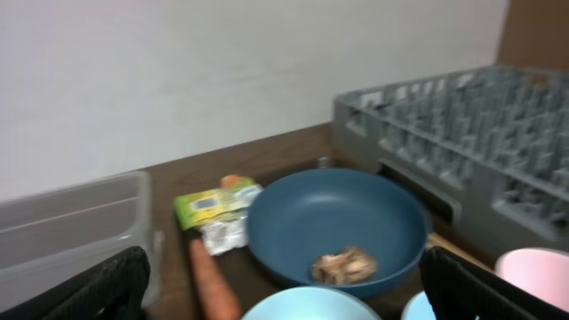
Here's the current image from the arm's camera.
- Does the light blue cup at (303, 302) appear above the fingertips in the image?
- no
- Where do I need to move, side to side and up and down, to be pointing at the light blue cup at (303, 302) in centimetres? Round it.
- right by 1 centimeter, down by 14 centimeters
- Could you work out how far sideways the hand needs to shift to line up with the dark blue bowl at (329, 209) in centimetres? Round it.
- right by 6 centimeters
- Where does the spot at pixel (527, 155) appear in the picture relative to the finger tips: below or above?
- above
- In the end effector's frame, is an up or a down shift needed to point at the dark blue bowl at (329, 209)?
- down
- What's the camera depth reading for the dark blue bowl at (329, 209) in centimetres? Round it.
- 40 centimeters
